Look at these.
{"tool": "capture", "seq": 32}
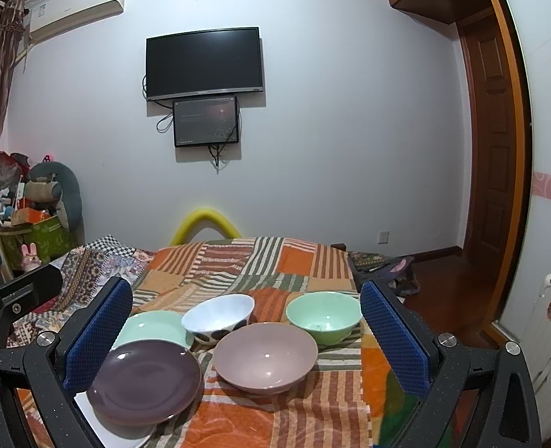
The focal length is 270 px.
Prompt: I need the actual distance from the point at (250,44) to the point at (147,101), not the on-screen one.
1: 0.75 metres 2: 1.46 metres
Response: 1: 0.75 metres

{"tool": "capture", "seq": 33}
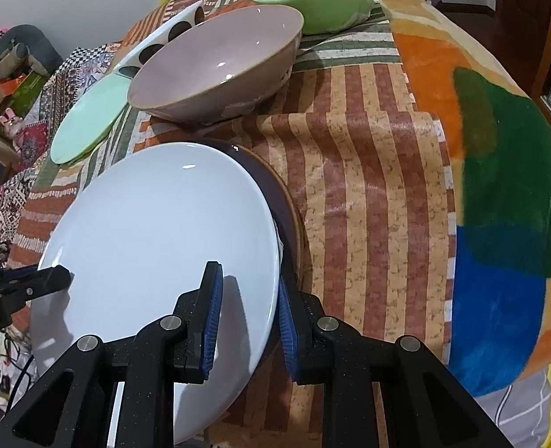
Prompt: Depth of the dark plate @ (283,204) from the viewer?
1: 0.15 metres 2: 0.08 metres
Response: 1: 0.15 metres

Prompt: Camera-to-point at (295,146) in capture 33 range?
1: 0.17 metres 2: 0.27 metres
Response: 1: 0.17 metres

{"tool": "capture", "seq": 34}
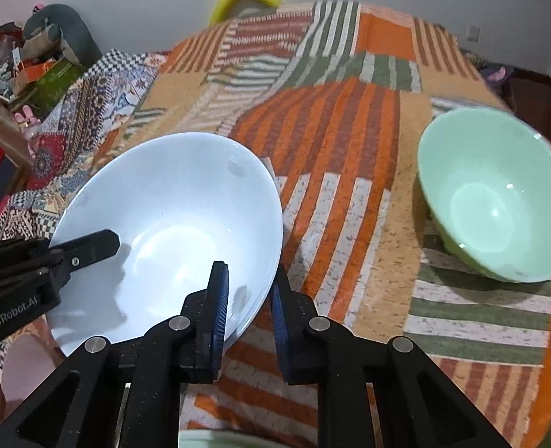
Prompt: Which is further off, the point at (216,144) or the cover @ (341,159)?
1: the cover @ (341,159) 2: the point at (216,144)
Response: 1: the cover @ (341,159)

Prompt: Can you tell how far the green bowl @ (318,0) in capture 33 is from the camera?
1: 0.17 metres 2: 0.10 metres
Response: 1: 0.17 metres

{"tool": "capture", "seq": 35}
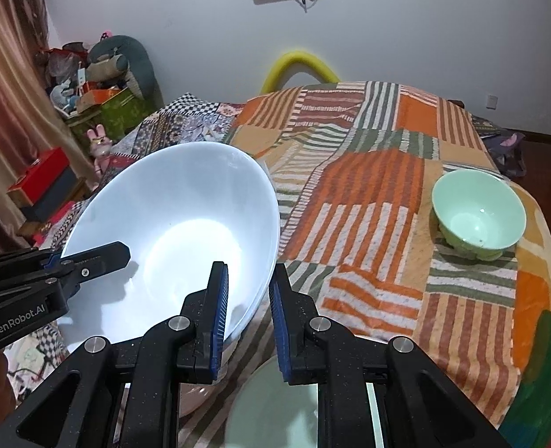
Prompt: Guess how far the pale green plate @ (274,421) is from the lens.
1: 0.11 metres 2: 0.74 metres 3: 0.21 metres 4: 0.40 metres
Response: 3: 0.21 metres

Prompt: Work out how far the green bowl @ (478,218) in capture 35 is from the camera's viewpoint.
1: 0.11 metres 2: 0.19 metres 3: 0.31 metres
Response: 3: 0.31 metres

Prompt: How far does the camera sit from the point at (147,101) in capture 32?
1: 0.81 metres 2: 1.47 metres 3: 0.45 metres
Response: 2: 1.47 metres

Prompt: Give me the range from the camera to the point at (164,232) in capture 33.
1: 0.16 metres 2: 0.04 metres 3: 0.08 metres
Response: 1: 0.16 metres

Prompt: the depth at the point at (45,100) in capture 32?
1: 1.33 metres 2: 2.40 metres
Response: 1: 1.33 metres

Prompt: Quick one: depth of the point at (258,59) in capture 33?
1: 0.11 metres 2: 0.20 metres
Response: 2: 0.20 metres

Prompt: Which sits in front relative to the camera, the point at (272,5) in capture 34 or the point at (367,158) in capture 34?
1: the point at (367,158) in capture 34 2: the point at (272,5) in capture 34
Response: 1: the point at (367,158) in capture 34

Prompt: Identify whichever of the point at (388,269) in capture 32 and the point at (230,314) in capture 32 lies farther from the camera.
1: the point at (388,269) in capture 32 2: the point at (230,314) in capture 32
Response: 1: the point at (388,269) in capture 32

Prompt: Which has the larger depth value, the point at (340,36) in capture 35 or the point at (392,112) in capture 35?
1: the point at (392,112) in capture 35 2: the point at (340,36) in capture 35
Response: 2: the point at (340,36) in capture 35

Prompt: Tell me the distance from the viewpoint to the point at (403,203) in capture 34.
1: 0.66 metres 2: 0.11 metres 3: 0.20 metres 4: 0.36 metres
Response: 3: 0.20 metres

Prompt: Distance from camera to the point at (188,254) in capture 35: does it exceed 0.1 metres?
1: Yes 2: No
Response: 1: Yes

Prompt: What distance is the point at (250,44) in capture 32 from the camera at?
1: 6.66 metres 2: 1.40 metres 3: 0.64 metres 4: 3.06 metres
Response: 2: 1.40 metres

